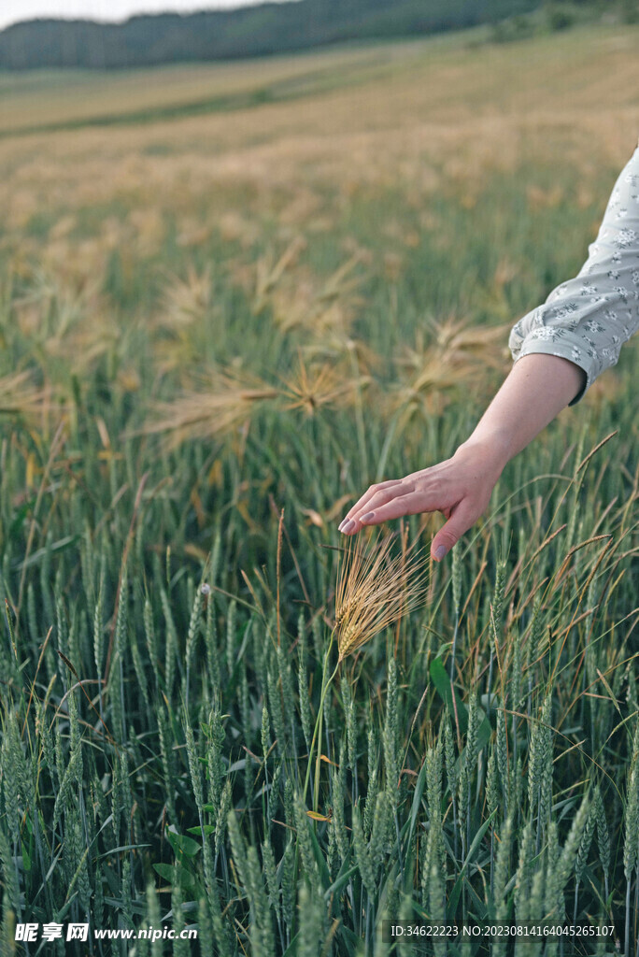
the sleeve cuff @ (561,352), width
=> approx. 9.4 cm
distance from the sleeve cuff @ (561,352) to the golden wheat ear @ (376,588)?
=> approx. 35.8 cm
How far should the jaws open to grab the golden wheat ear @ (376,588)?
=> approx. 9.2 cm
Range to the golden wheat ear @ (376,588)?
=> approx. 111.9 cm
